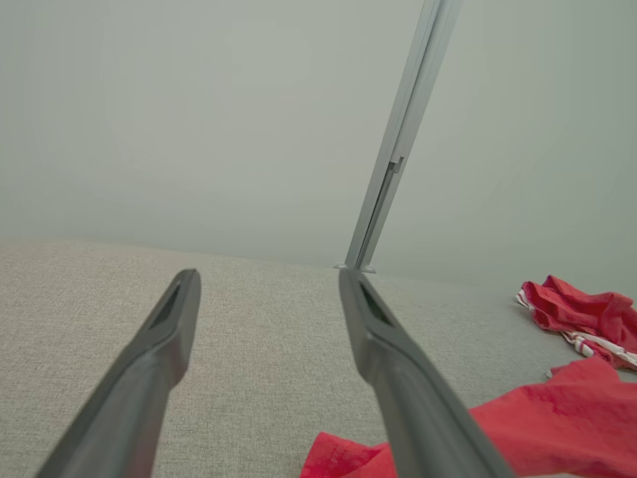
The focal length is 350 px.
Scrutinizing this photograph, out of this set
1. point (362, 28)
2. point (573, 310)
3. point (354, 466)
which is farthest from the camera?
point (362, 28)

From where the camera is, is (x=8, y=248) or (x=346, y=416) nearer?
(x=346, y=416)

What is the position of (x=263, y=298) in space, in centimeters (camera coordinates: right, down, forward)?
(-5.9, 6.4, 37.2)

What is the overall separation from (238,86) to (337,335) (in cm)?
45.6

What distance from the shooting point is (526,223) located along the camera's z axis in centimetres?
85.7

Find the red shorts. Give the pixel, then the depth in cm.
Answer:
[604,430], 23.2 cm

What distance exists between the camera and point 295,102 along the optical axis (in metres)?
0.62

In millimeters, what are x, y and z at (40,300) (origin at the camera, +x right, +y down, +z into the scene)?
(-250, 57, 286)

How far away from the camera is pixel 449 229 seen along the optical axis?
32.53 inches

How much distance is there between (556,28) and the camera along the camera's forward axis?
26.71 inches

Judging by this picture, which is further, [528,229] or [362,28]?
[528,229]

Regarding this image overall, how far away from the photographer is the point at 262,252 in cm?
73.5

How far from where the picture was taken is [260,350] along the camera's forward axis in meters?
0.29

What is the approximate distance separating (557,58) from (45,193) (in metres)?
1.00

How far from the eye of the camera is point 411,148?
72.7 centimetres

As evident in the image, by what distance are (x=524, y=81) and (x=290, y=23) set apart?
47.2 cm

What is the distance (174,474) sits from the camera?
0.19 metres

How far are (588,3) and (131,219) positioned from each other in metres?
0.95
